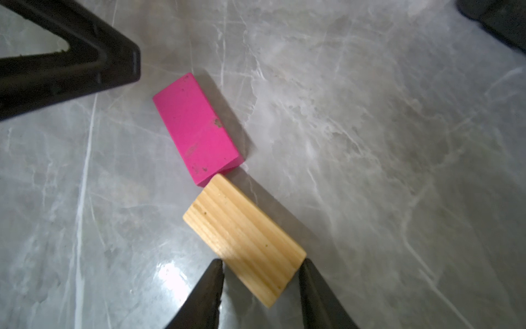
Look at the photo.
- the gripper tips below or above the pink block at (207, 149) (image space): below
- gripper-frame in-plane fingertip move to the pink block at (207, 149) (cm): left by 3, up by 5
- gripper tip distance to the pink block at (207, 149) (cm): 7
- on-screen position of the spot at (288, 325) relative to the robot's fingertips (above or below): below
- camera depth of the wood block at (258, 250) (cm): 9
